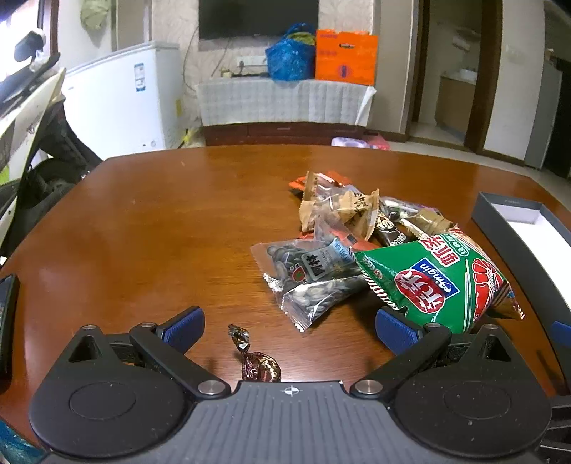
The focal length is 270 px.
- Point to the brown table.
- 142,231
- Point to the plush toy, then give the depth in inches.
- can't see any plush toy
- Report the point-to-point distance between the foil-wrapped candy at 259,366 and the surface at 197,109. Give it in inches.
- 96.0 inches
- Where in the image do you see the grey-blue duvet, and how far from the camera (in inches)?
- can't see any grey-blue duvet
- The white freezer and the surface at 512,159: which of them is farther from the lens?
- the surface at 512,159
